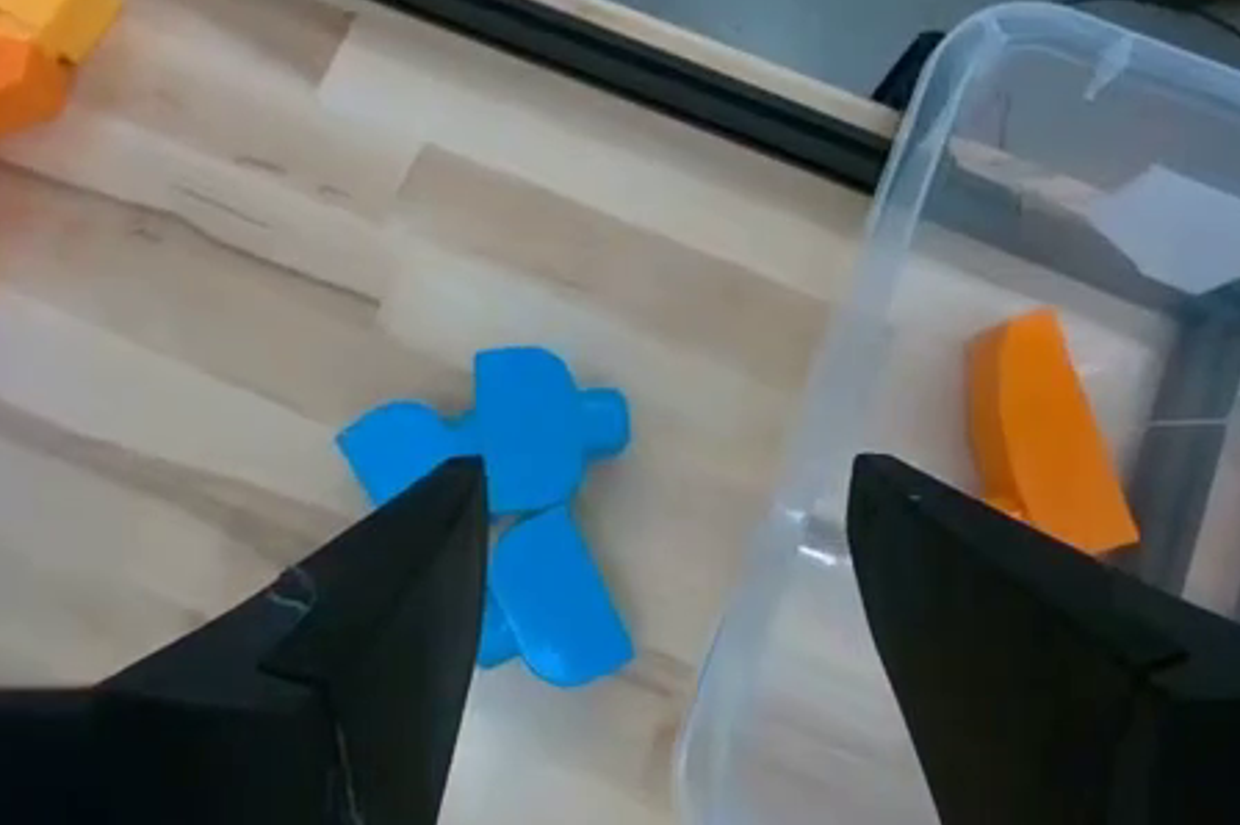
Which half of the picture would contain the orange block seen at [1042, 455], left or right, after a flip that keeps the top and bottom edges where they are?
left

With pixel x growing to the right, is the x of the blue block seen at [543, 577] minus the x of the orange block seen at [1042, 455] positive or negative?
negative

